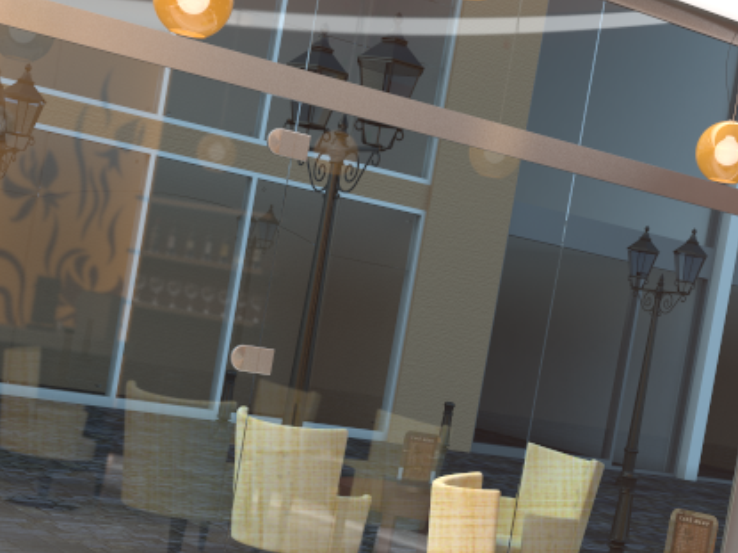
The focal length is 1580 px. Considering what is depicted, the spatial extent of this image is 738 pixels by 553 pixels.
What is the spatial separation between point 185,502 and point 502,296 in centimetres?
196

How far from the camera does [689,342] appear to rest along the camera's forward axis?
8665 millimetres

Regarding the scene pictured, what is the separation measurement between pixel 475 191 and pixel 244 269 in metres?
1.33

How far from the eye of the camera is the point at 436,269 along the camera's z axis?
7755 millimetres

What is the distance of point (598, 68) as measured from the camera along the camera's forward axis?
323 inches

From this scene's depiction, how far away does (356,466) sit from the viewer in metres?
7.59

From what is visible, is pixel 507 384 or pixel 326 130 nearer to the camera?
pixel 326 130

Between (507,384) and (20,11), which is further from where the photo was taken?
(507,384)

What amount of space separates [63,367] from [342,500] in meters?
1.57

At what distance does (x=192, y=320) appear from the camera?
709cm

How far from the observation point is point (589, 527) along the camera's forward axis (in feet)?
27.5

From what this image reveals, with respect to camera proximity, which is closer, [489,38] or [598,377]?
[489,38]

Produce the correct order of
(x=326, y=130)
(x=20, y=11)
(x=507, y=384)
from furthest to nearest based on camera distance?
(x=507, y=384) > (x=326, y=130) > (x=20, y=11)

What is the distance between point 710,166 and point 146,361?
2.75 meters

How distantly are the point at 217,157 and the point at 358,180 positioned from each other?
2.42ft

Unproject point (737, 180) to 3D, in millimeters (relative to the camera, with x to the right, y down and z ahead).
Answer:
(1726, -449, 7382)

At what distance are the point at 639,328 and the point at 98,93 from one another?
326cm

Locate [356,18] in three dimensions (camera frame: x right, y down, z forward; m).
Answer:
(-0.05, -1.19, 7.43)

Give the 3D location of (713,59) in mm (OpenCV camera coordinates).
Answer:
(1877, -1176, 8611)

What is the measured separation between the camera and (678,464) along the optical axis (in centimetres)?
868

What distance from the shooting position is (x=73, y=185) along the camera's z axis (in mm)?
6767

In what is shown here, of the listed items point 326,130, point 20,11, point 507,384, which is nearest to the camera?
point 20,11

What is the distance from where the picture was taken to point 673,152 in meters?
8.51
